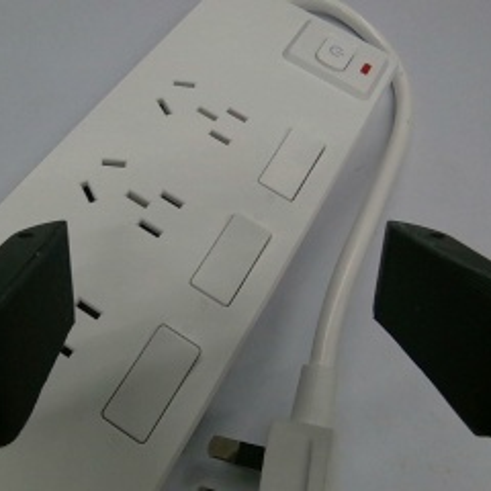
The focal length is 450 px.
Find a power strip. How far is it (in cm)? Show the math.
Position in the image: (185, 179)
Edges: (24, 183), (256, 316)
Span in the image = √((256 − 24)² + (316 − 183)²) = 267 px
Physical span ≈ 8.4 cm
Distance from the camera = focal length × physical span / span in the image = 450 × 8.4 / 267 = 14.2 cm
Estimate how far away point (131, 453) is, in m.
0.112
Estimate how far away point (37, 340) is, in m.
0.082
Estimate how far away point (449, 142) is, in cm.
20.0
